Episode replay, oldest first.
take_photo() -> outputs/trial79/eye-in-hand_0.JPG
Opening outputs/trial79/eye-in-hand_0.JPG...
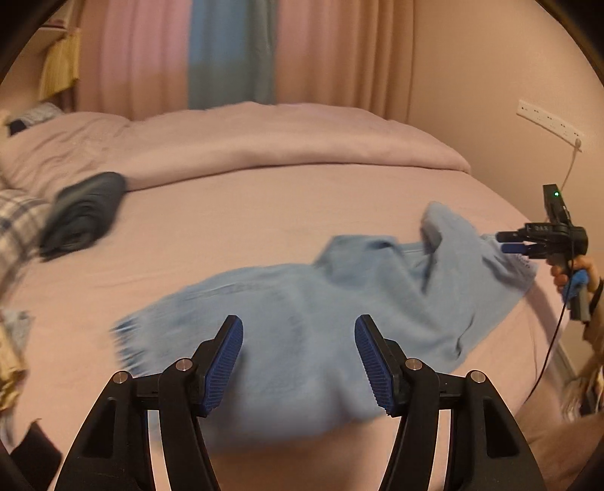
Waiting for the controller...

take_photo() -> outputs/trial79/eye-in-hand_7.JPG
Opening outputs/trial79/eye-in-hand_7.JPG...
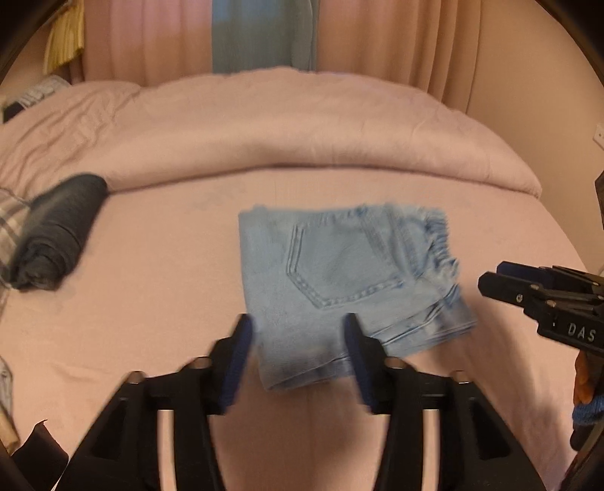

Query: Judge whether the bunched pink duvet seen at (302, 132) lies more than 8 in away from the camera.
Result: yes
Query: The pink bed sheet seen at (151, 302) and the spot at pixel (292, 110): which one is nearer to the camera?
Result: pink bed sheet seen at (151, 302)
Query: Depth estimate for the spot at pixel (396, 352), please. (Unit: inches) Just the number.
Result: 6.1
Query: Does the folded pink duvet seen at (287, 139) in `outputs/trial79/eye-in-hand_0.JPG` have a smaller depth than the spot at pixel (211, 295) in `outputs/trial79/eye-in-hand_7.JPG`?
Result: no
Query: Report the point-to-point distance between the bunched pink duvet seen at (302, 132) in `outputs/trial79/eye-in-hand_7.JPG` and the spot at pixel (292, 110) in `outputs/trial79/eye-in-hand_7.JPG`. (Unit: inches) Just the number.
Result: 2.3
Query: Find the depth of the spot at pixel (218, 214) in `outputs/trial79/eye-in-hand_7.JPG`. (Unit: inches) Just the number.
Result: 10.3
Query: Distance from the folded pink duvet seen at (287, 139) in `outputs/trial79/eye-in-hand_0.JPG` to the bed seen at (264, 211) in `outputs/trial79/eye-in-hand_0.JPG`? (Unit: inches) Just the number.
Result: 9.9
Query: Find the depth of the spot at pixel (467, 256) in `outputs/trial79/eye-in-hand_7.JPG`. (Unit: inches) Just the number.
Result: 9.4
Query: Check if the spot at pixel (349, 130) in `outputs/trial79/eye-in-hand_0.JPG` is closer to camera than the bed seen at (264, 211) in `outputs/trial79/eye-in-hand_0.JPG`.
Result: no
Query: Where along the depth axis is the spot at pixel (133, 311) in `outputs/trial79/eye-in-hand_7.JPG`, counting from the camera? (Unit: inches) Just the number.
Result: 6.7
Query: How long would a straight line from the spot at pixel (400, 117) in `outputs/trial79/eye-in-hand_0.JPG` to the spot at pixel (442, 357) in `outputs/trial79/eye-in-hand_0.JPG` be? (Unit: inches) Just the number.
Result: 60.3
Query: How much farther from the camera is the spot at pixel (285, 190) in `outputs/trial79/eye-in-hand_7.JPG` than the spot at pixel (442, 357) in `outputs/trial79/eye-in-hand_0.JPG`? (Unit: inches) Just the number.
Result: 4.6
